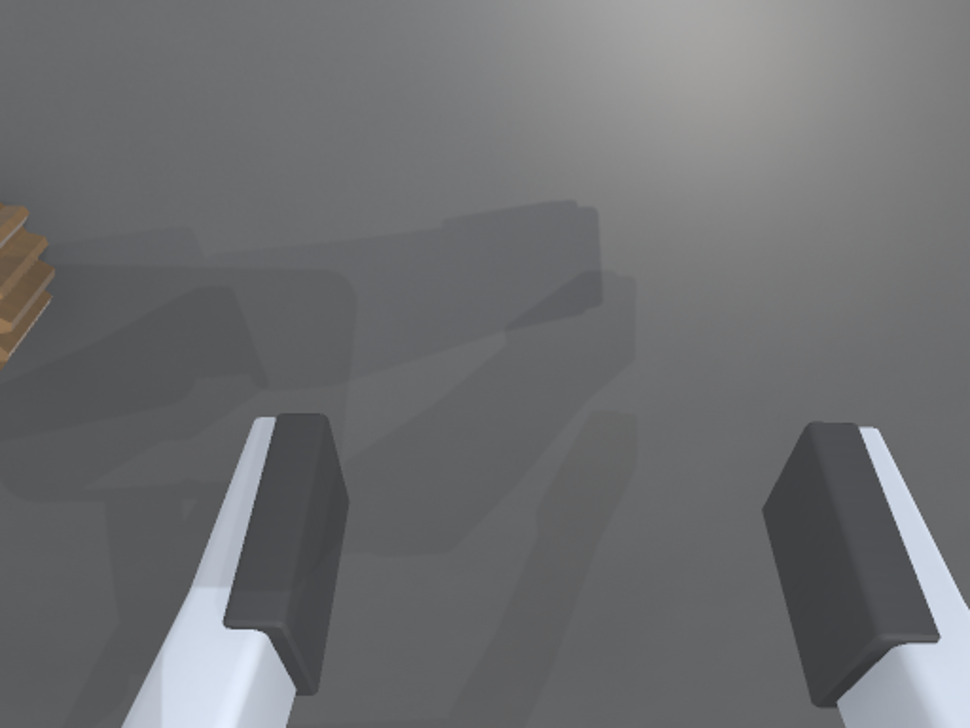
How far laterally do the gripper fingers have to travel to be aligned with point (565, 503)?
right by 0.008 m
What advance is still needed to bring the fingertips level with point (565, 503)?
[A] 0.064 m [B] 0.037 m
B
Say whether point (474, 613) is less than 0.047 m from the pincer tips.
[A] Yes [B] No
B
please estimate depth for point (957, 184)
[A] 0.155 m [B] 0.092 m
A
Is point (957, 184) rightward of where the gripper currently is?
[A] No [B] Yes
B
